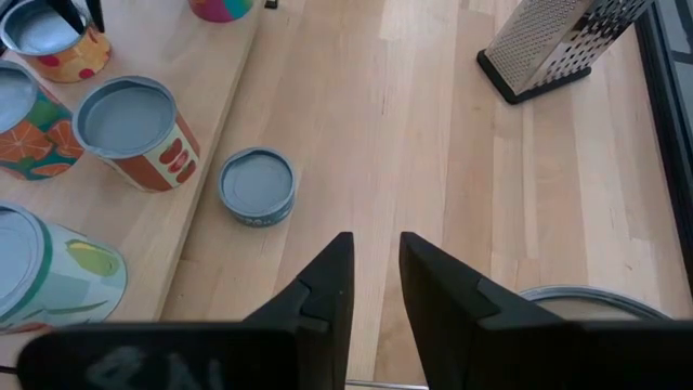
**Question:** How far do you reckon the small teal can at (257, 186) is from the red-and-white can at (136, 129) in centimeters? No need to be exact.
**Answer:** about 10 centimetres

**Question:** Please determine how far apart the surface at (573, 102) and the surface at (689, 311) are. Measure in centimeters. No need to be exact.
**Answer:** about 23 centimetres

**Question:** The red-and-white can at (136, 129) is how far from the camera in centimeters? No need to be exact.
**Answer:** about 23 centimetres

**Question:** Now determine: the small teal can at (257, 186) or the surface at (428, 121), which is farther from the camera?
**Answer:** the surface at (428, 121)

**Question:** Of the two, the surface at (689, 311) and the surface at (573, 102), which one is farther back?
**Answer:** the surface at (573, 102)

**Question:** what depth is the surface at (401, 101) at
Measure in centimeters. No need to be exact.
**Answer:** about 38 centimetres

**Question:** What's the 3D distance the surface at (428, 121) to the surface at (89, 34) in centimeters? No need to be exact.
**Answer:** about 32 centimetres

**Question:** Find out if the surface at (467, 36) is farther than 30 centimetres from the camera
**Answer:** yes

